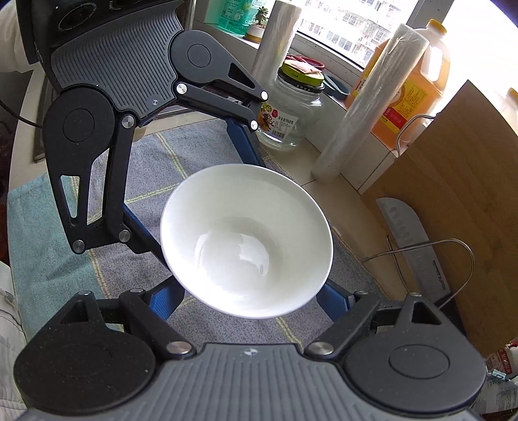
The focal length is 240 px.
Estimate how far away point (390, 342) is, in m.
0.05
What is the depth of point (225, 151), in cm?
37.3
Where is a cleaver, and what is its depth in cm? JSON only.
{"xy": [405, 225], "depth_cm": 27.8}
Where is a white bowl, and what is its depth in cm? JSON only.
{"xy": [247, 242], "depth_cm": 16.9}
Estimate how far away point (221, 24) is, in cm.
53.2
